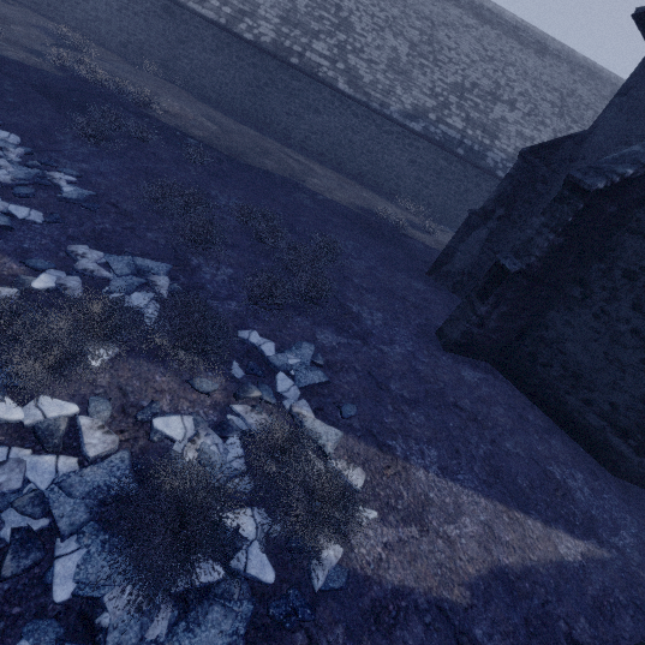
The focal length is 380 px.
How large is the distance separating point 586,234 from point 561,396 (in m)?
3.31

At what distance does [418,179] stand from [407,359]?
1230cm

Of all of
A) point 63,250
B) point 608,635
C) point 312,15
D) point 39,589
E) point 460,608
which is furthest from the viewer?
point 312,15

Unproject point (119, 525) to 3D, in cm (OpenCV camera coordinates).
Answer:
(-179, 178, 352)

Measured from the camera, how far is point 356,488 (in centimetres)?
476

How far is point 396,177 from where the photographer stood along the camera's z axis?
17.2 metres

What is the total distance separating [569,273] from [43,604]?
880cm

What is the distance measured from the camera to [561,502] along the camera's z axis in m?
6.30

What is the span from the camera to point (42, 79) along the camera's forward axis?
33.9ft

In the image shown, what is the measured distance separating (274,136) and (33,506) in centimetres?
1653

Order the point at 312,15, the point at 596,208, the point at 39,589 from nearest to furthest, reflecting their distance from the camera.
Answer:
1. the point at 39,589
2. the point at 596,208
3. the point at 312,15

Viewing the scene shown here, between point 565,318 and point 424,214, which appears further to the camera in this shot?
point 424,214

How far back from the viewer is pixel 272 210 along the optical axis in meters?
9.43

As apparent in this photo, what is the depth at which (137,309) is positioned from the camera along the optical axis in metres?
5.43

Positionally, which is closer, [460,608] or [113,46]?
[460,608]

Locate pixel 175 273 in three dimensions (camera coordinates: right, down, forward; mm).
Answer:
(-2476, -846, 6505)

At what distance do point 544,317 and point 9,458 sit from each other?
8720 millimetres

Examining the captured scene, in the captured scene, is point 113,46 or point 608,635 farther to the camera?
point 113,46

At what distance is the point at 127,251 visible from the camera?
630 cm

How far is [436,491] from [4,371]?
17.4 feet

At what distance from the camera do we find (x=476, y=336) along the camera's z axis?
326 inches

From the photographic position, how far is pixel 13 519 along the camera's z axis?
10.5ft

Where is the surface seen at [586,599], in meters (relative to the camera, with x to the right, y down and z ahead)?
(3.39, 3.54, 5.08)
